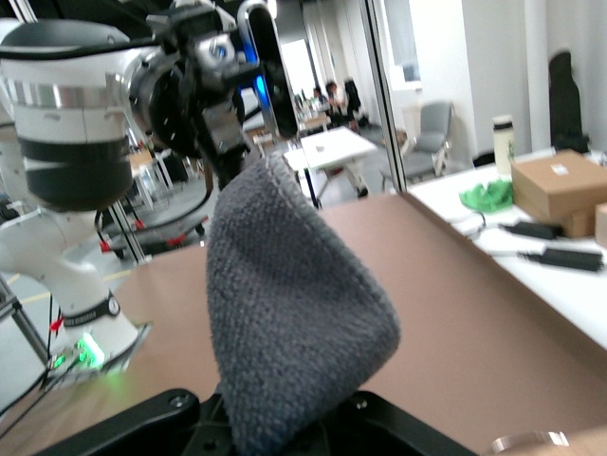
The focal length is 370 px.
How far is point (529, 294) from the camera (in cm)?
73.4
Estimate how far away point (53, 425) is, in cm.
73.9
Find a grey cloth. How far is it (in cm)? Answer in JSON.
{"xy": [304, 323], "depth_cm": 11.0}
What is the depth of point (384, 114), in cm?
141.4
